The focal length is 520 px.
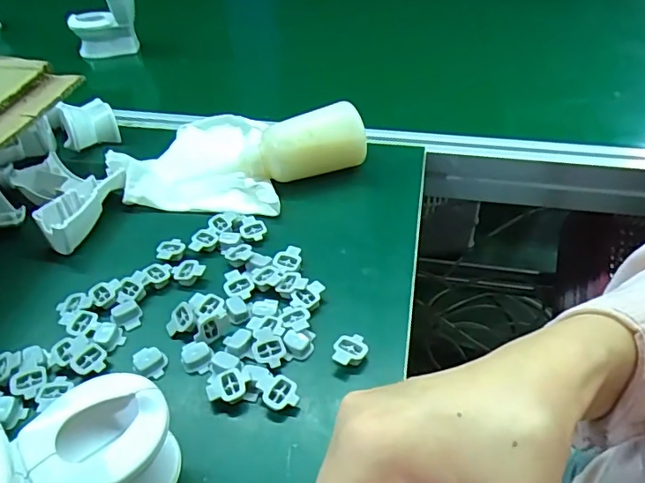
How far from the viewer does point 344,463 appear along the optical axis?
0.624ft

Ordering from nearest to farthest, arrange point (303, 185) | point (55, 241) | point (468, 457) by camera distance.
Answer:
point (468, 457), point (55, 241), point (303, 185)

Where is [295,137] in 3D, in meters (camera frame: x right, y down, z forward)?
(-0.025, -0.095, 0.469)

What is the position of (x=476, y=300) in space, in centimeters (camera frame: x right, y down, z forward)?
(37.6, 14.3, 126.3)

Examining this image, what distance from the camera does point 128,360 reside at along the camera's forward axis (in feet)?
1.154

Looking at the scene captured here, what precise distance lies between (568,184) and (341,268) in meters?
0.306

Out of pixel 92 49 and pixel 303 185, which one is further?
pixel 92 49

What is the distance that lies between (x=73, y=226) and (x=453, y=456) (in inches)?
14.04

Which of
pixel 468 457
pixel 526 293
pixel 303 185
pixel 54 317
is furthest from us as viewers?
pixel 526 293

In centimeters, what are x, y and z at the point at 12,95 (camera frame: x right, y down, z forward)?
(-27.5, -13.0, 45.8)

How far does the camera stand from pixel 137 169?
1.566ft

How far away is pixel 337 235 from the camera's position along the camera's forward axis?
442 mm

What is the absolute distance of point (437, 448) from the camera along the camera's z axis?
187mm

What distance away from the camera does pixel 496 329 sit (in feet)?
4.179

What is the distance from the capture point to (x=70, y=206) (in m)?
0.438

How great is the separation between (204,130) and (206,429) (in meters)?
0.343

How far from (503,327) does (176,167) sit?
3.308ft

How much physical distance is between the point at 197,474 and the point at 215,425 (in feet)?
0.099

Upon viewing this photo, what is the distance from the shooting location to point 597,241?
119.7 centimetres

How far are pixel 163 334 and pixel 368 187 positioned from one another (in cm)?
23.7

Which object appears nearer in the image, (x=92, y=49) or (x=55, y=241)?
(x=55, y=241)

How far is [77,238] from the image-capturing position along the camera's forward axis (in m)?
0.432

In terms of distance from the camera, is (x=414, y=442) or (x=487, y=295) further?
(x=487, y=295)
